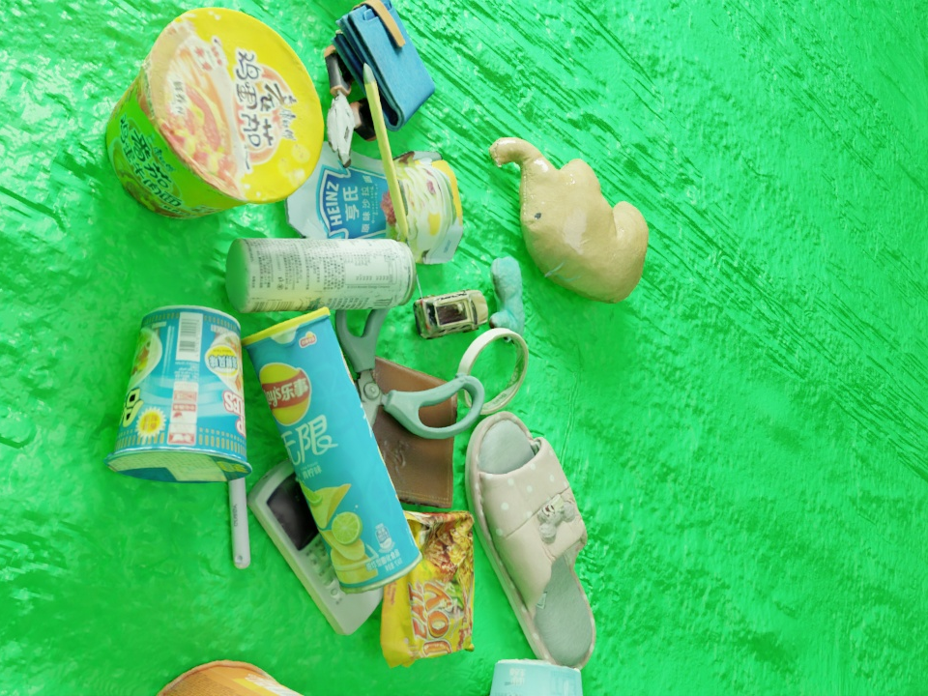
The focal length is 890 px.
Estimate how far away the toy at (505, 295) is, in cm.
88.9
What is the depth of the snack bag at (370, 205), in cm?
79.5
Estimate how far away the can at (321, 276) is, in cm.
71.3
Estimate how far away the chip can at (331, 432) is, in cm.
68.3
